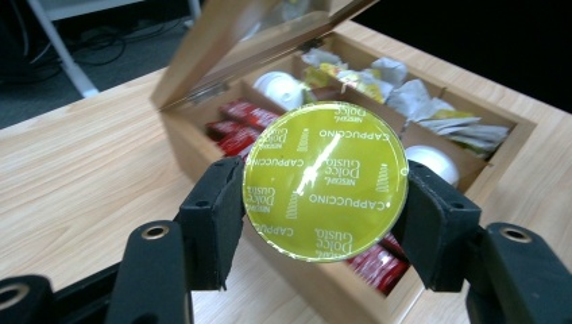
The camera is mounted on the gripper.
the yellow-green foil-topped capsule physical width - 46 millimetres
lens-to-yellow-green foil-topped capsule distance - 82 millimetres
